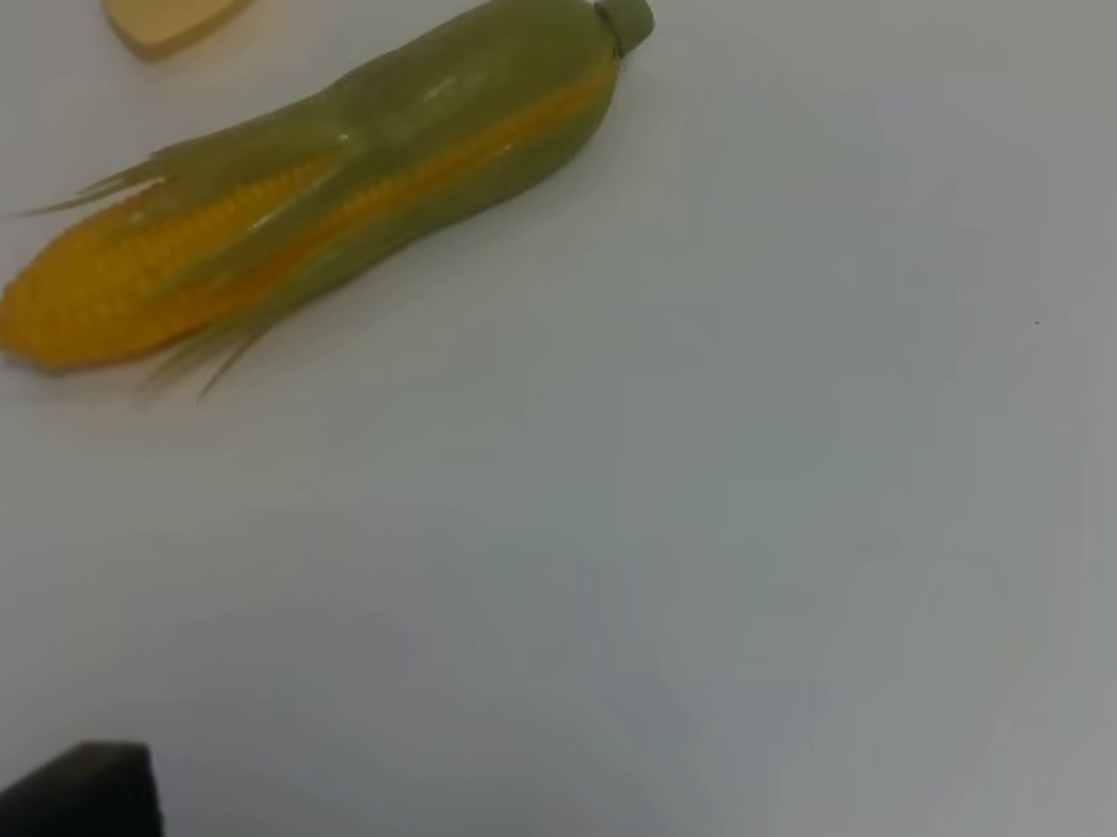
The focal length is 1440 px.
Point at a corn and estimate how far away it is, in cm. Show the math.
Position in the image: (301, 180)
Endpoints: (7, 356), (647, 36)
Span in pixels = sqrt((647 - 7)**2 + (356 - 36)**2) = 716 px
Real span ~ 20.7 cm
Depth = focal length * real span / span in pixels = 1440 * 20.7 / 716 = 41.6 cm
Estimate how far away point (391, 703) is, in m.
0.368
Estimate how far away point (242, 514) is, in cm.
39.1
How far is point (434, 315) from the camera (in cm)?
42.1
